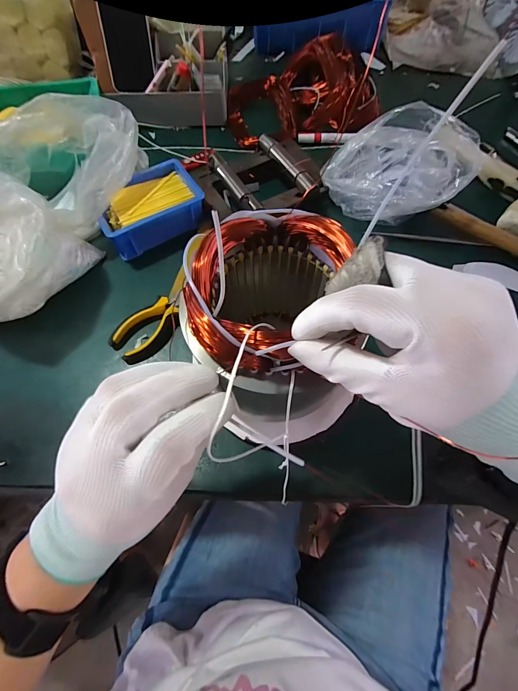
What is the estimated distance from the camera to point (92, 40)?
502 millimetres

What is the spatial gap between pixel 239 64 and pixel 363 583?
3.408ft

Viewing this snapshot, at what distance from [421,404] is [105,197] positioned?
0.444 m

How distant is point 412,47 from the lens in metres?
0.673

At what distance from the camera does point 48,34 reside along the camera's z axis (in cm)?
53.0

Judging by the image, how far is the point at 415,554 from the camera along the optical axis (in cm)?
48.5

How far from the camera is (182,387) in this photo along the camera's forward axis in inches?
6.13

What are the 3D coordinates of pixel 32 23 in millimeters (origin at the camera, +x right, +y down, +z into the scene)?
(-385, -547, 519)

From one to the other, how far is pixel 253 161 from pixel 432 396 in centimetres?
48.8

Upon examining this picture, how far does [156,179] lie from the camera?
453 mm

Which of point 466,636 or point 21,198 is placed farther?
point 466,636

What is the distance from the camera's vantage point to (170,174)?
46.0 centimetres

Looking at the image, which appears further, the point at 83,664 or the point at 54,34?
the point at 83,664

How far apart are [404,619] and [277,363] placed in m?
0.458

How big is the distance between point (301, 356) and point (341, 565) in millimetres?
503

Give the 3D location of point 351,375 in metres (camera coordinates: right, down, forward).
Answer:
(0.050, 0.016, 0.165)

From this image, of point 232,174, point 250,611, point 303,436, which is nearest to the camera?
point 303,436

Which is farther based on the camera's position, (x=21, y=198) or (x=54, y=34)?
(x=54, y=34)

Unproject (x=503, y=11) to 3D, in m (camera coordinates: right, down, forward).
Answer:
(0.556, -0.759, 0.696)

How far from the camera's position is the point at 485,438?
0.147 meters

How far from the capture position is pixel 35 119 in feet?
1.348

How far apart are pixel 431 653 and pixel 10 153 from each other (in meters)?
0.891

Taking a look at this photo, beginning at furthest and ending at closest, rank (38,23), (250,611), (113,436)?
(38,23), (250,611), (113,436)
